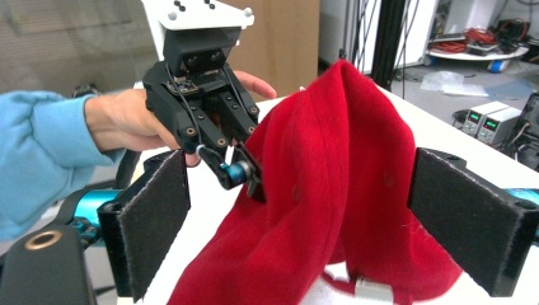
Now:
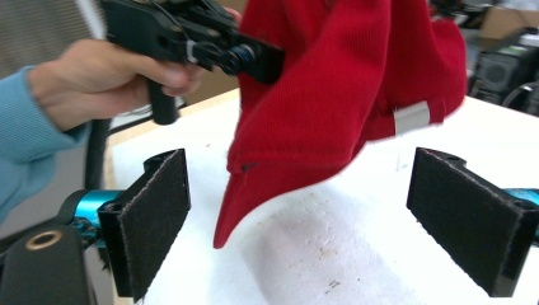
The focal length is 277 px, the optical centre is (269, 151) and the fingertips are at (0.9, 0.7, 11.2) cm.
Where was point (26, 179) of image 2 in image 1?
[69, 181]
